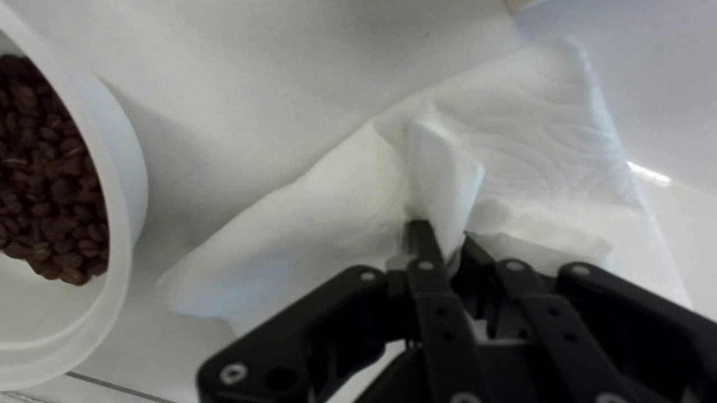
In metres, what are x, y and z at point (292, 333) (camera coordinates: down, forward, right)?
(0.030, 0.096, -0.016)

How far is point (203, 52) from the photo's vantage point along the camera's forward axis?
163 millimetres

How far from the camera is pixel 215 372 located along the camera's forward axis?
8.4 cm

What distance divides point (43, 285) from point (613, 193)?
9.94 inches

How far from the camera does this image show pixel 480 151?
0.155 m

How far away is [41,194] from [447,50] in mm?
182

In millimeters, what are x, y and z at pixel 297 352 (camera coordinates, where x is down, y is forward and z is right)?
(33, 90, -14)

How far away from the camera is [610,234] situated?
0.509 ft

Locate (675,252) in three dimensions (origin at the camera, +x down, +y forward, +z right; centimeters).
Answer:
(2.0, 16.4, 12.5)

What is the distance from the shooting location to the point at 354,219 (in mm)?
167

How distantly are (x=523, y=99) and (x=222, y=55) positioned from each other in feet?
0.382

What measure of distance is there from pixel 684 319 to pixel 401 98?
4.35 inches

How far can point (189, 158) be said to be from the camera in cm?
17.8

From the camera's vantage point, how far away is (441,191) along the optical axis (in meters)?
0.157

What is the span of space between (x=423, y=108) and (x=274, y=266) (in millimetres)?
90

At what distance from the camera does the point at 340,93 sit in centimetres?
16.2

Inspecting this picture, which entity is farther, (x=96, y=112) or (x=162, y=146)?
(x=162, y=146)

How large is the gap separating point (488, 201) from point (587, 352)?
83mm

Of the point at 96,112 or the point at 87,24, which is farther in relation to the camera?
the point at 87,24

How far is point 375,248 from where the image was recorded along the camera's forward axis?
0.560ft
